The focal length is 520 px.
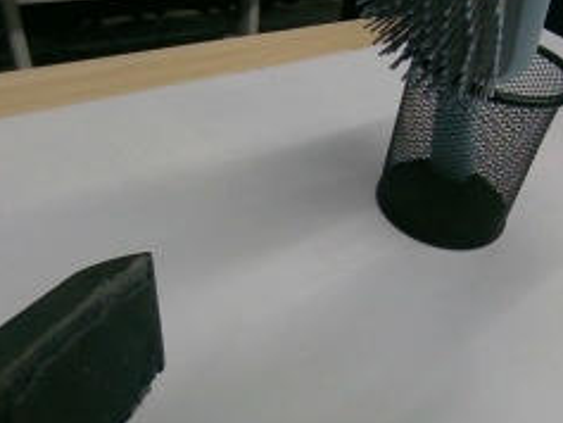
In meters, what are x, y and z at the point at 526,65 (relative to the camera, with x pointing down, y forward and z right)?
(-0.060, 0.199, 0.099)

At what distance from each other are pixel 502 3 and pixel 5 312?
0.235 m

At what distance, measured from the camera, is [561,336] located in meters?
0.245

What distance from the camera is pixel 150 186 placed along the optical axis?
30.7 centimetres

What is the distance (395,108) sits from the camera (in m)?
0.405

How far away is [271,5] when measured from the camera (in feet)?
7.536

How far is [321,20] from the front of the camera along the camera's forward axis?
2275 millimetres

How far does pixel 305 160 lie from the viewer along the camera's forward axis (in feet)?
1.114

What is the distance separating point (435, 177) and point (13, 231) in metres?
0.212

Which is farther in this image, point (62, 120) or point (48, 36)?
point (48, 36)

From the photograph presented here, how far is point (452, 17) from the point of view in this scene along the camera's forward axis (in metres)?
0.184

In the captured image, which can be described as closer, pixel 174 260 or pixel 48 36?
pixel 174 260

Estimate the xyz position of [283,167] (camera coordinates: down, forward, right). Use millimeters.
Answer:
(-27, 332, 3)

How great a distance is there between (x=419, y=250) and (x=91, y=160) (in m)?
0.196

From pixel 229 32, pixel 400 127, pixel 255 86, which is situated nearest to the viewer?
pixel 400 127

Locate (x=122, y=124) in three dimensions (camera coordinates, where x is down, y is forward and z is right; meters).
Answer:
(-0.054, 0.350, -0.099)

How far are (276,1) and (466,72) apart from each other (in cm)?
227.0

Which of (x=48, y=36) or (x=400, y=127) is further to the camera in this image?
(x=48, y=36)

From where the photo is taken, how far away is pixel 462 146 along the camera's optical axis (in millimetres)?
249

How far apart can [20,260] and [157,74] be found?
233 millimetres

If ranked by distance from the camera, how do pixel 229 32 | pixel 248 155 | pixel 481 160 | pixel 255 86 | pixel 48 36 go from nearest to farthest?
pixel 481 160 → pixel 248 155 → pixel 255 86 → pixel 48 36 → pixel 229 32

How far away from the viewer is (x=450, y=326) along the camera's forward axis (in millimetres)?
245

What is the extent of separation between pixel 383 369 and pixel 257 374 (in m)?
0.056
